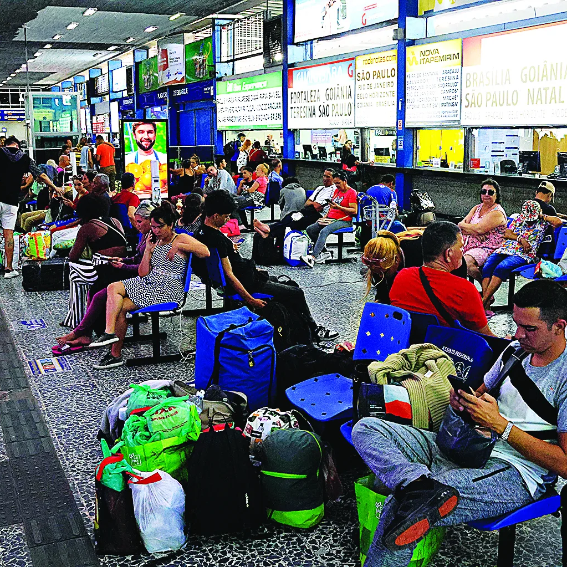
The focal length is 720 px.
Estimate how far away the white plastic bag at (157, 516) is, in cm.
286.3
